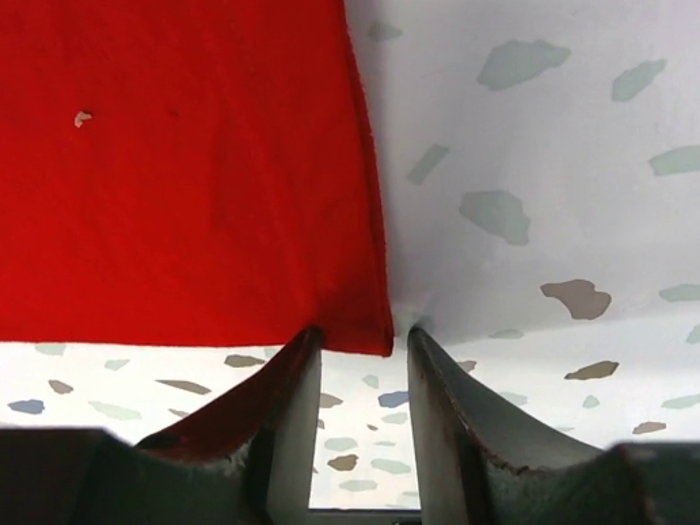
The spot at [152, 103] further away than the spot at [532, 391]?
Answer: no
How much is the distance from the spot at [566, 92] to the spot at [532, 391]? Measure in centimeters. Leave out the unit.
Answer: 10.4
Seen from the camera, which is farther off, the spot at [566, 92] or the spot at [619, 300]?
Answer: spot at [619, 300]
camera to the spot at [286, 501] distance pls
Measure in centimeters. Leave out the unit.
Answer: 8.7
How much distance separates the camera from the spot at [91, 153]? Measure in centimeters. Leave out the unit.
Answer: 10.8
